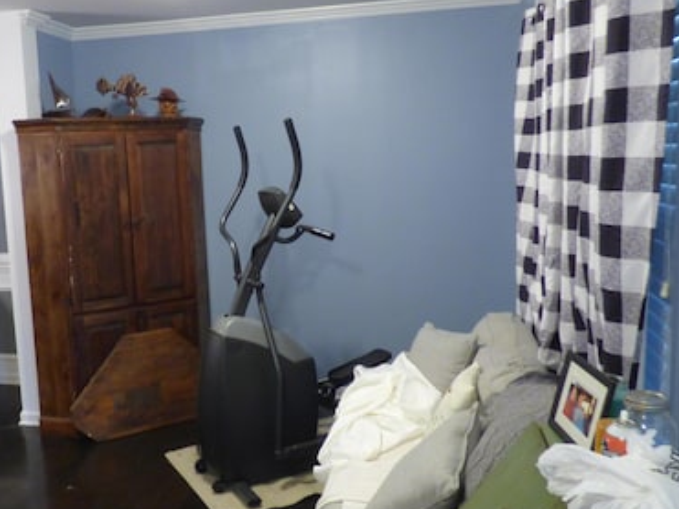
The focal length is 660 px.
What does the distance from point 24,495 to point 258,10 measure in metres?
2.90

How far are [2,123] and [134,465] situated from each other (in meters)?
2.02

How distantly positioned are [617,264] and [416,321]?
2.65 metres

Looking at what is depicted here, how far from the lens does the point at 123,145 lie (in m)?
3.64

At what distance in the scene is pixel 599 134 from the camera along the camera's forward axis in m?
1.57

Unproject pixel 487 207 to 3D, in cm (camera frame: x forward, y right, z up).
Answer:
(402, 85, 28)

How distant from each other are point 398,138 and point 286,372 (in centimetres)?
164

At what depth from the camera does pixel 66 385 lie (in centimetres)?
360

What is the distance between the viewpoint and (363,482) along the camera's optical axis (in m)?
2.25

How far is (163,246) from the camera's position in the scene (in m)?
3.84

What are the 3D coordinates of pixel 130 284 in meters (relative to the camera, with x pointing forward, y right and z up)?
(3.74, -1.21, -0.18)

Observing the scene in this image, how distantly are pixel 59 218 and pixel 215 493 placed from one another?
1668mm

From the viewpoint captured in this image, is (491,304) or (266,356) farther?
(491,304)

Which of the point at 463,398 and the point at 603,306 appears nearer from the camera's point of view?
the point at 603,306

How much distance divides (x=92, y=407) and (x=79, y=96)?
1964 millimetres

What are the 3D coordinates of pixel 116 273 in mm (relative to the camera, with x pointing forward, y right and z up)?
(3676, -1281, -110)

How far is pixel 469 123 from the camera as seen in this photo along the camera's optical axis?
396 cm

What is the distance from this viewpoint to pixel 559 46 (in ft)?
6.61

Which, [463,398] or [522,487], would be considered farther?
[463,398]

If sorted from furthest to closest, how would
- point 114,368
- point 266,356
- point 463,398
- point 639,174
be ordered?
point 114,368, point 266,356, point 463,398, point 639,174

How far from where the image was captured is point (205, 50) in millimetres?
4030

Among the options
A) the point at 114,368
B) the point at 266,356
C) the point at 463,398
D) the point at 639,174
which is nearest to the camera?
the point at 639,174

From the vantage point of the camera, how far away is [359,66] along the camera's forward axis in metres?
3.97
